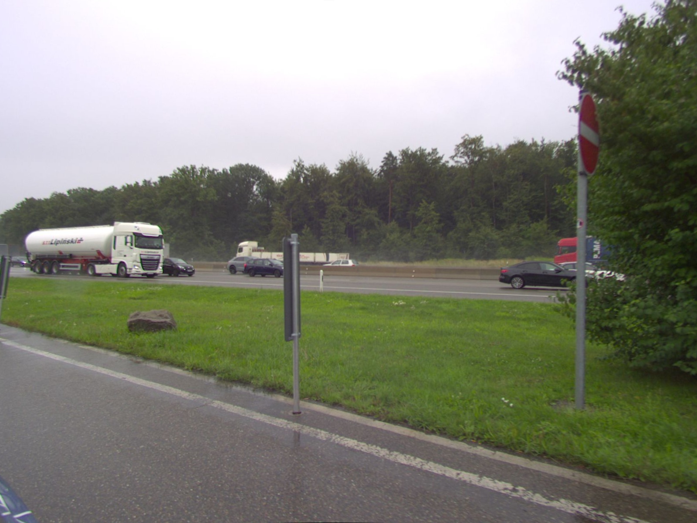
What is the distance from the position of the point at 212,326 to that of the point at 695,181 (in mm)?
8655

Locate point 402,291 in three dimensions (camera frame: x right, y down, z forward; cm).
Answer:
(251, 136, 2024)

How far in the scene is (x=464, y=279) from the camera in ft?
113

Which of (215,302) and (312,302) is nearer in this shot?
(312,302)

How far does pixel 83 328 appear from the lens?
9168 millimetres

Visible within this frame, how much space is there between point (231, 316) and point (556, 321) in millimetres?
8805

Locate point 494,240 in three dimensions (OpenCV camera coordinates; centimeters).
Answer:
(2474, -344, 7478)

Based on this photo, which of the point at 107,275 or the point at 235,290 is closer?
the point at 235,290

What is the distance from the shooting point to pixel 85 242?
106ft

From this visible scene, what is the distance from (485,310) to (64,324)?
1140 cm

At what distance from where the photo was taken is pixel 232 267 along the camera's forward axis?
136 ft

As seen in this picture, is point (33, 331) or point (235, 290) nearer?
point (33, 331)

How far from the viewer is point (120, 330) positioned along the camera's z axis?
29.0 ft

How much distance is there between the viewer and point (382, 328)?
9.70 metres

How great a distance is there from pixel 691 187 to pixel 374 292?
50.1ft

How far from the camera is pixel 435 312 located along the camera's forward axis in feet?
43.9

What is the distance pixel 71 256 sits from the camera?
33.7m

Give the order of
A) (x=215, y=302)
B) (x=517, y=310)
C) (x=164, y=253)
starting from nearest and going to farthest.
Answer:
(x=517, y=310) < (x=215, y=302) < (x=164, y=253)

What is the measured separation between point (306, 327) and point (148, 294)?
13941mm

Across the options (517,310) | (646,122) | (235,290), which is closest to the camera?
(646,122)

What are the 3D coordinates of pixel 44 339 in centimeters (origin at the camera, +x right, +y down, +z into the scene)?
(-632, 158, 881)

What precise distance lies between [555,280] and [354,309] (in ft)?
41.1

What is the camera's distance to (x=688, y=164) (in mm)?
4213
